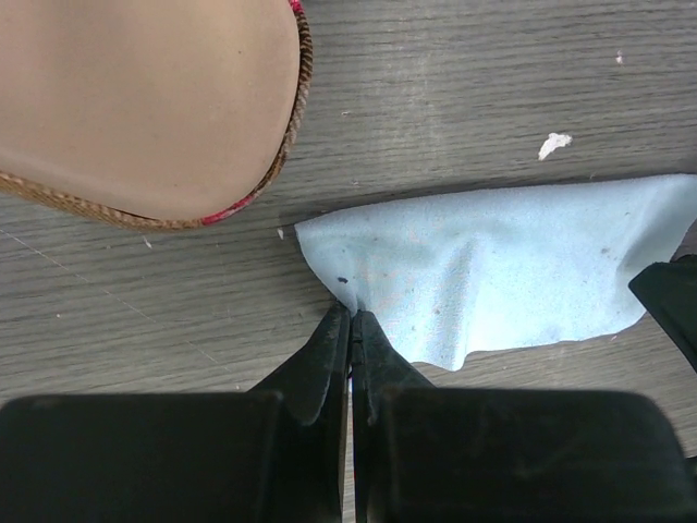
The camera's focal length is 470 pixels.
Checking: how far is point (x=49, y=221) from my camera right now (centimeters)? A rough figure will do.
=> 12 cm
Give me the depth of point (x=513, y=381). Use centimeters. A rough figure will do.
=> 19 cm
what depth is point (x=145, y=267) at
Use centimeters. A rough figure will do.
=> 13 cm
